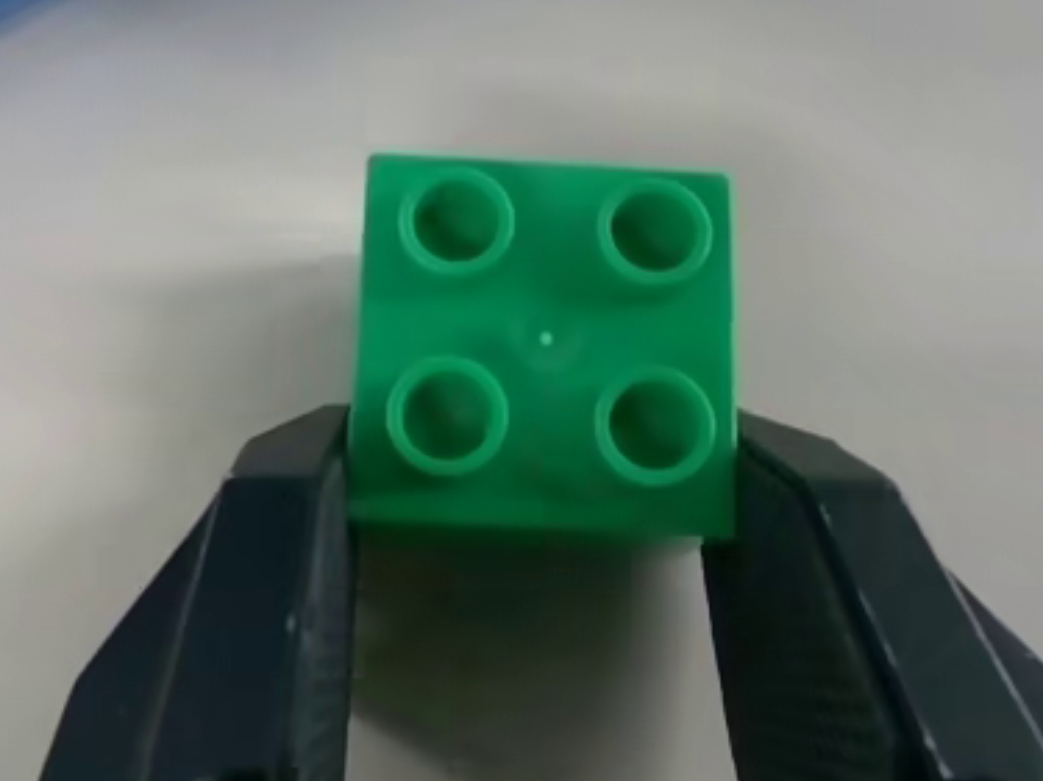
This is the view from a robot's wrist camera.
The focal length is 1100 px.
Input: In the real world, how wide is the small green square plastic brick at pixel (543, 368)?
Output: It's about 3.0 centimeters across.
